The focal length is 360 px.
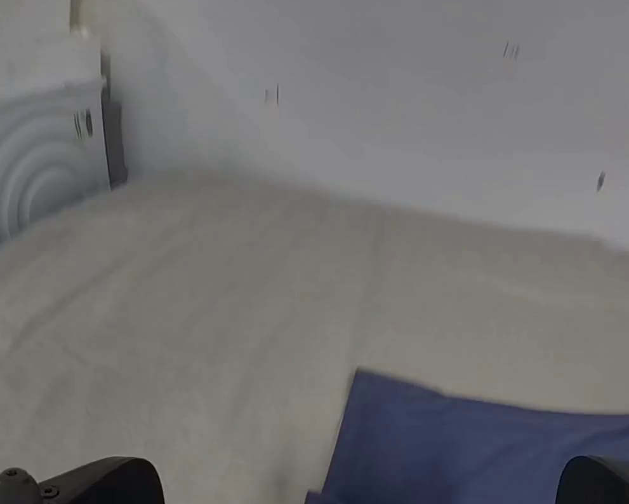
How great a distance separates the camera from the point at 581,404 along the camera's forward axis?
12.98 inches

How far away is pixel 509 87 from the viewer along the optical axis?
793mm

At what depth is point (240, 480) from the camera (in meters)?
0.269

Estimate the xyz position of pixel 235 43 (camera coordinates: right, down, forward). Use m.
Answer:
(-0.252, -0.630, 0.972)

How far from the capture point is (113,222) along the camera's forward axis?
756 millimetres

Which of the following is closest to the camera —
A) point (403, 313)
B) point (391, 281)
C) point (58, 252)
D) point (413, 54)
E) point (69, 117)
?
point (403, 313)

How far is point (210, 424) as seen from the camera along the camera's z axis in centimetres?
32.0

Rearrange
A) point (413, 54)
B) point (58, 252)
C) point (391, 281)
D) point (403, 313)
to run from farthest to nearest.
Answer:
point (413, 54) > point (58, 252) > point (391, 281) > point (403, 313)

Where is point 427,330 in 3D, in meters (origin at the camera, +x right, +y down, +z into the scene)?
(0.153, 0.107, 0.464)

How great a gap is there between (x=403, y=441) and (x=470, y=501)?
0.088 metres

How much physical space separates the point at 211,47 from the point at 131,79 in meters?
0.363

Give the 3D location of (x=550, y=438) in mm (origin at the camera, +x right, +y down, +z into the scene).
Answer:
(248, 197, 291)

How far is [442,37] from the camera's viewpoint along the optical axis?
0.799m

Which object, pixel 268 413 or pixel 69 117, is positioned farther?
pixel 69 117

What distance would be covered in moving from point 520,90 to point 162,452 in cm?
104.3

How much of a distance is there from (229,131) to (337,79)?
0.377 m

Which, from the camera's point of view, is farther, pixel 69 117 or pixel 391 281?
pixel 69 117

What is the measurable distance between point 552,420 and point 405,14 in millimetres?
959

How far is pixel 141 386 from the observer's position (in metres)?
0.357

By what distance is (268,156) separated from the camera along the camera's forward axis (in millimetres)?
1086

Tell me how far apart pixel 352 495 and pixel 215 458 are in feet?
0.421

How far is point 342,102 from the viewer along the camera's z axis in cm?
95.6
